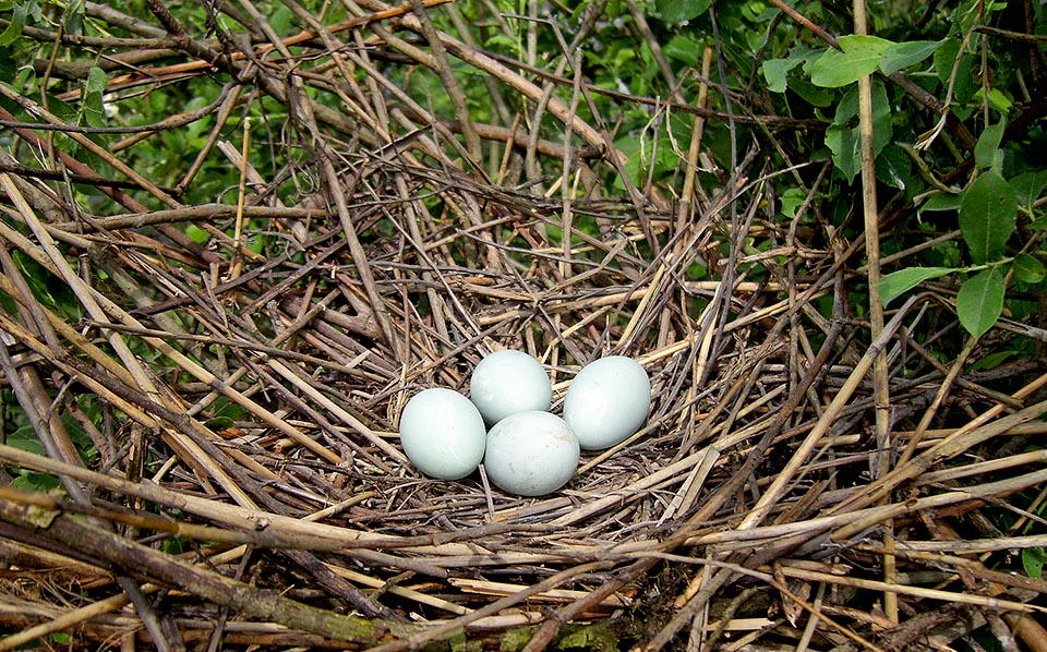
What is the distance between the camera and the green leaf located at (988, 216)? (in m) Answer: 0.504 m
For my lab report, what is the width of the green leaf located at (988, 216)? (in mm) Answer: 25 mm
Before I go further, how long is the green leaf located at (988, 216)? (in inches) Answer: 1.6 in
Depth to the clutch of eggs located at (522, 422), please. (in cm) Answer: 58.4 cm
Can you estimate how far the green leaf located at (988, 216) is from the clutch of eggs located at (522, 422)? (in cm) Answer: 24.6 cm
